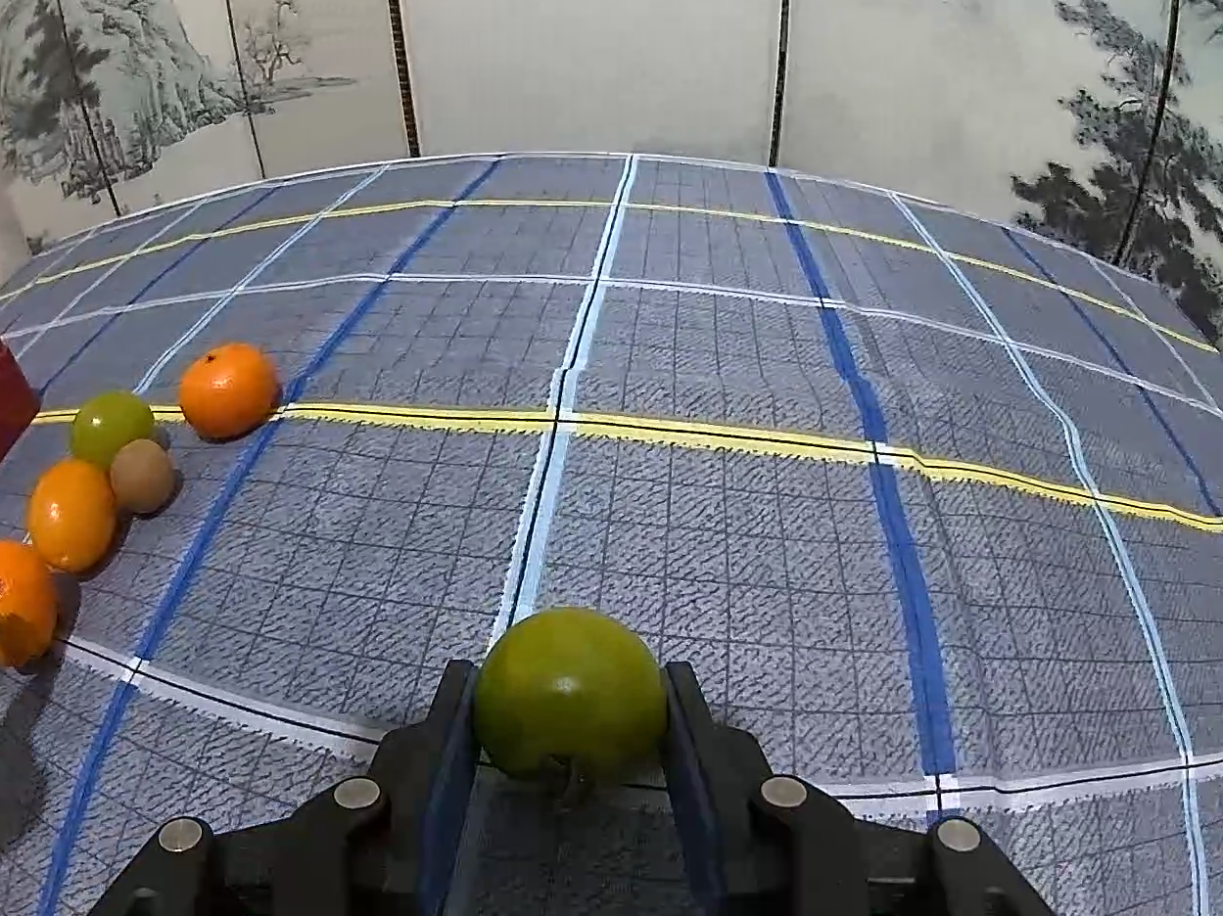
Can you estimate how wide the green fruit actually is in metres? Digits only. 0.034
At what distance from the camera does the green fruit appear in metres? Digits only. 0.098
